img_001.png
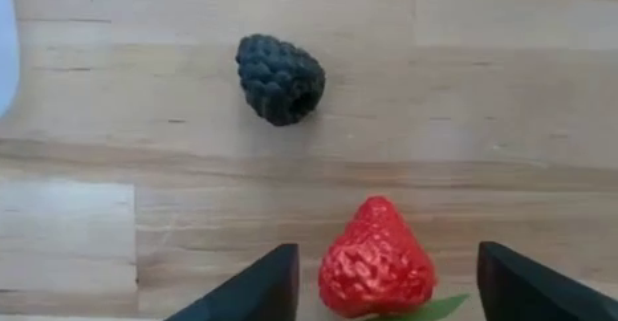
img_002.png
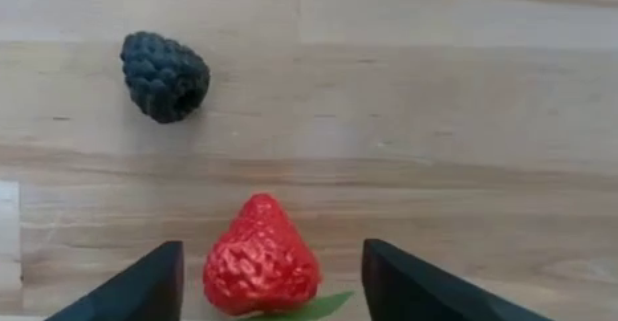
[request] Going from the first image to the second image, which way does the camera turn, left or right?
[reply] right
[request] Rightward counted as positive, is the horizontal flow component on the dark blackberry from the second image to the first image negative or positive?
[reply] positive
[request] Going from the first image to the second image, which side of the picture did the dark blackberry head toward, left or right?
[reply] left
